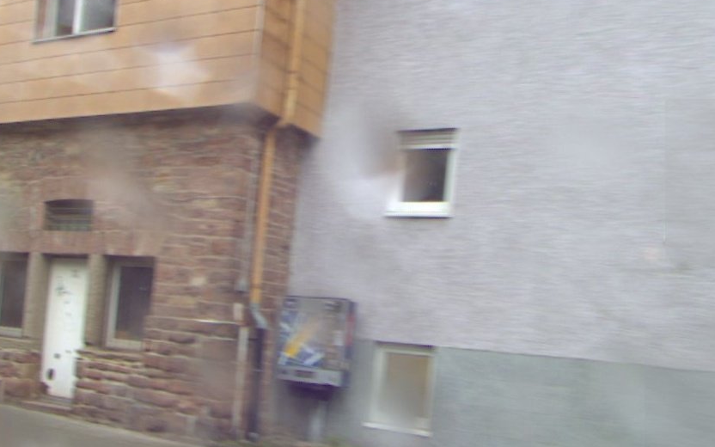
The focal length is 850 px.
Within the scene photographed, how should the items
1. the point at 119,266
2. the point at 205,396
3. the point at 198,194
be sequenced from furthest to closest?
the point at 119,266
the point at 198,194
the point at 205,396

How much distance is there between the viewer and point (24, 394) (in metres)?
11.2

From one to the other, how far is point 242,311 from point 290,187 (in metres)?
1.81

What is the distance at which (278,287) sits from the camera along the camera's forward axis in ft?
35.5

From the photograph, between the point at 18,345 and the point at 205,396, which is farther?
the point at 18,345

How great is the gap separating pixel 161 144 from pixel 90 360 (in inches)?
111

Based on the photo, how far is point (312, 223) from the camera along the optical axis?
11.2 m

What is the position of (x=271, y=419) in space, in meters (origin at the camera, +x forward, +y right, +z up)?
(10.74, -1.11, -2.42)

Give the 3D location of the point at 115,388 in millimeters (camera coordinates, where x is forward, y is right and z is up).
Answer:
(10431, -3076, -1983)

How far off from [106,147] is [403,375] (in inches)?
192

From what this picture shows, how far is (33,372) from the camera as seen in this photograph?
11.4 metres

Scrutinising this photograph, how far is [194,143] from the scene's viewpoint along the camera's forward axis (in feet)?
34.6

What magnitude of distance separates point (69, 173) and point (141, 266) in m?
1.79

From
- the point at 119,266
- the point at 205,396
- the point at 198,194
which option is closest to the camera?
the point at 205,396

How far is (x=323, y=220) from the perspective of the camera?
1107cm

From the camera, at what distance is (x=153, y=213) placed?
35.1 ft

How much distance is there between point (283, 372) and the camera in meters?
10.4

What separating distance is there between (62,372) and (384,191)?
5.01 meters

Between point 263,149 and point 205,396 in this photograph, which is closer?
point 205,396

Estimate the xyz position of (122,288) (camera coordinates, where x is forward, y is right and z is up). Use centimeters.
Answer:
(1107, -312, -82)

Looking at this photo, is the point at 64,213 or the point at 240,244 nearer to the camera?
the point at 240,244

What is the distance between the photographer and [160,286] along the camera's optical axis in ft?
34.2

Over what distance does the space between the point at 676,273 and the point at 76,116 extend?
764cm
